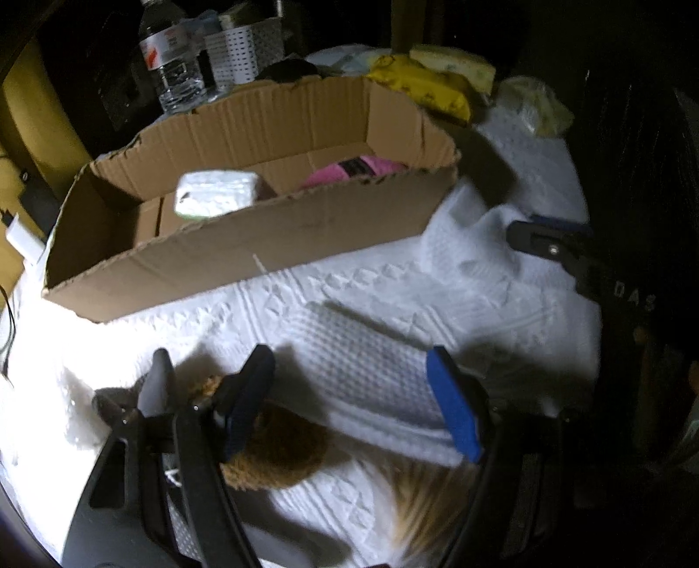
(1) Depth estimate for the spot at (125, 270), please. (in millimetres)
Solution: about 94 millimetres
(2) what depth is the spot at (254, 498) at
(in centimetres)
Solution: about 9.5 centimetres
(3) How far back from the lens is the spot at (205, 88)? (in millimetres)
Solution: about 254 millimetres
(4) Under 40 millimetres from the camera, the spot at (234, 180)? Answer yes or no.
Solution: no
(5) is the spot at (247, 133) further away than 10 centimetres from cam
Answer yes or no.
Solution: yes
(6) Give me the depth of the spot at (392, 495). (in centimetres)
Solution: about 9.1 centimetres
